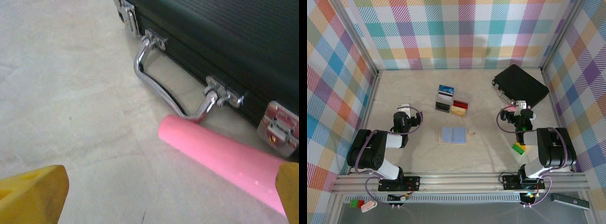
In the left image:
left-right and up-down from the gripper's centerline to the black case at (240, 21) (cm; positive means left and down): (-5.4, -5.3)
gripper advance to level with the smooth pink cylinder at (213, 152) (cm): 4.1
left or right from the fingertips to the smooth pink cylinder at (213, 152): right
the black case at (240, 21) range from camera (cm): 16.1
